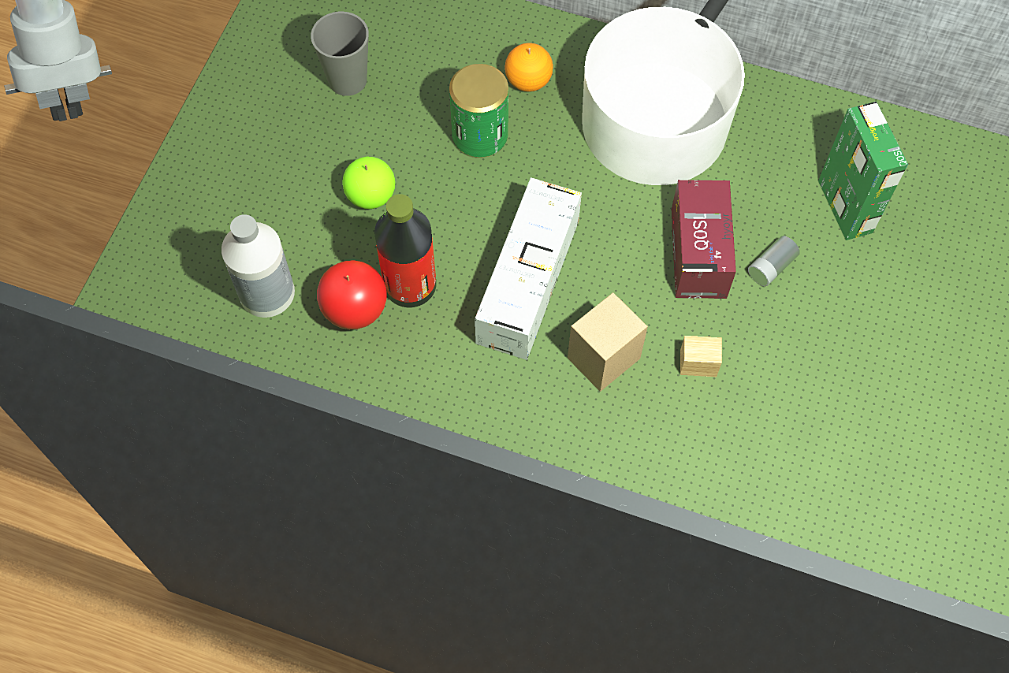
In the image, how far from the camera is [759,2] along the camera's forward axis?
6.769ft

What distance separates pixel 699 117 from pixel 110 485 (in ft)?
3.02

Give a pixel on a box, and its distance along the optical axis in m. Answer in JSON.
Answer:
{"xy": [703, 239], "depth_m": 1.608}

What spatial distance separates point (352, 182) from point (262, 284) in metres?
0.19

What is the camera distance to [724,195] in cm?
163.5

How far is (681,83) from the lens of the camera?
178.9 centimetres

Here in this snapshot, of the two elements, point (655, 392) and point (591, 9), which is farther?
point (591, 9)

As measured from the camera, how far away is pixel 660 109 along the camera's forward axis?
1.77m

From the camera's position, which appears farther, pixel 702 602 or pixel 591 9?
pixel 591 9

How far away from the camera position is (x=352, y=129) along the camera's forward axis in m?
1.76

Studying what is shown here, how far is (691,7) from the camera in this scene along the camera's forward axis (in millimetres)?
2126

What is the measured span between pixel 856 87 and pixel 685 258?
0.73 m

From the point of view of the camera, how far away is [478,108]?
1.64 meters

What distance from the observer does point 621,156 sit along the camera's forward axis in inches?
66.43

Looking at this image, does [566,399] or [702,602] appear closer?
[702,602]

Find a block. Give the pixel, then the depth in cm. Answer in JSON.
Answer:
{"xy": [701, 356], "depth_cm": 157.6}

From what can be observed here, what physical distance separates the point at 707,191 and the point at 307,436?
2.097ft

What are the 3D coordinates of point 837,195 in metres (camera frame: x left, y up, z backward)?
(-0.421, 0.179, -1.678)

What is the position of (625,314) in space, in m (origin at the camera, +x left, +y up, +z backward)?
(-0.141, 0.026, -1.543)
